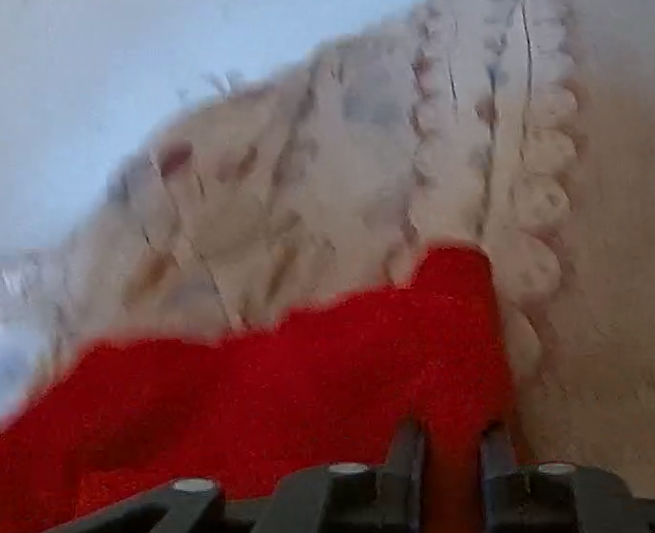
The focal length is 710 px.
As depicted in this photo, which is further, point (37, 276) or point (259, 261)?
point (37, 276)

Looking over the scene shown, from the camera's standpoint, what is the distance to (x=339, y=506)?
89 millimetres

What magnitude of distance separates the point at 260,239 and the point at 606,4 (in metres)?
0.32

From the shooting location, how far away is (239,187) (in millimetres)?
601

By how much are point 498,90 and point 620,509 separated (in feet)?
1.35

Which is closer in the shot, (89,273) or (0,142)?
(89,273)

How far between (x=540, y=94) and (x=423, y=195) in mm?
98

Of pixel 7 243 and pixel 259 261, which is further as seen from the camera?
pixel 7 243

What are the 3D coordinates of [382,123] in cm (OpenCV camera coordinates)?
(4.1, -11.0, 53.7)

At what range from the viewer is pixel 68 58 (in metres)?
1.55

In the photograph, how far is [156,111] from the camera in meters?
1.57

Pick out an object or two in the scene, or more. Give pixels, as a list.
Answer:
- red garment (270, 396)

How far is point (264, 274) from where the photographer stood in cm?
48.8

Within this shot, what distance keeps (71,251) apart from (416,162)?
406 millimetres

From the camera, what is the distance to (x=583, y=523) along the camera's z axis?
2.94 inches

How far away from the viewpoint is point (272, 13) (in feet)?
4.61

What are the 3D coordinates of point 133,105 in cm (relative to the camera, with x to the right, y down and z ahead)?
(-45.8, -36.7, 157.0)

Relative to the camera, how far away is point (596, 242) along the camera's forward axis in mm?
283
